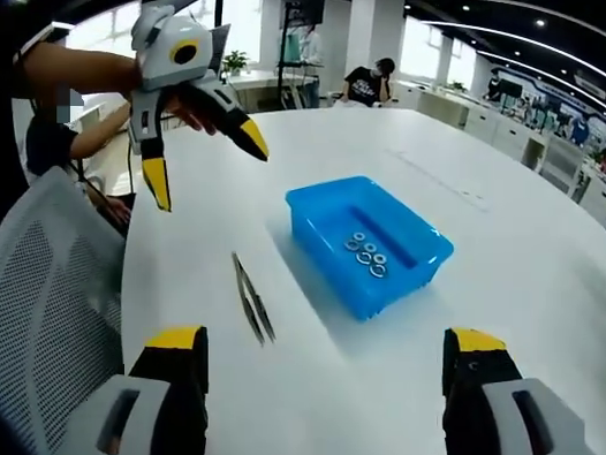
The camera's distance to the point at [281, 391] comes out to 16.4 cm.
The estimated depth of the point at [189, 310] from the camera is 21.9 cm.
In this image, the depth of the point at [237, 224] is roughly 32.5 cm.
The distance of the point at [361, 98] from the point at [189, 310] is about 262.2 cm.
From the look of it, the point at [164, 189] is 21.3 cm from the camera.
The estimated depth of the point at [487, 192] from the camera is 42.9 cm.
